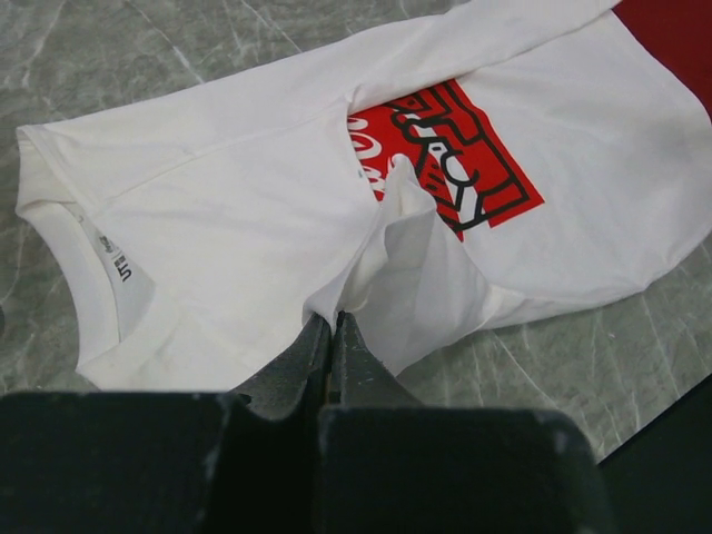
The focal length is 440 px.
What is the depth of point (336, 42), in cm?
46.6
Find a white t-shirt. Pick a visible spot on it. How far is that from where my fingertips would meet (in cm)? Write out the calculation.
Where the fingertips would meet: pixel (337, 321), depth: about 14.9 cm
White t-shirt: pixel (224, 210), depth: about 38.2 cm
Forward = object depth - fingertip depth = 38.2 - 14.9 = 23.3 cm
Right of the fingertips: about -10.8 cm
Down from the fingertips: about -6.9 cm
Total distance = sqrt(forward^2 + right^2 + down^2) = sqrt(23.3^2 + (-10.8)^2 + (-6.9)^2) = 26.6 cm
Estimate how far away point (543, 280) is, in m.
0.399
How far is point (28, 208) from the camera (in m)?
0.365
